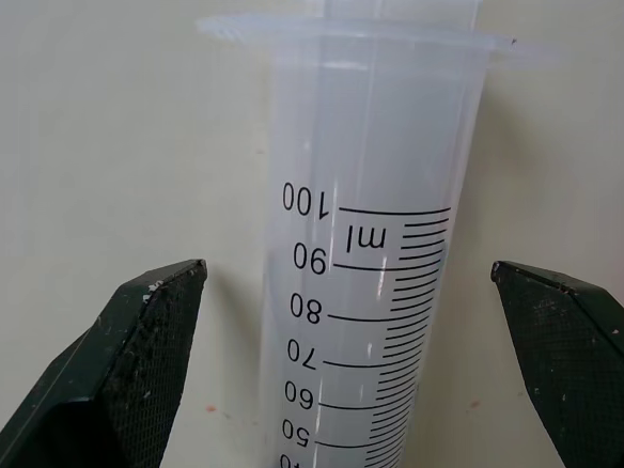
- Point to the syringe, then give the depth in cm.
- 370,302, 8 cm
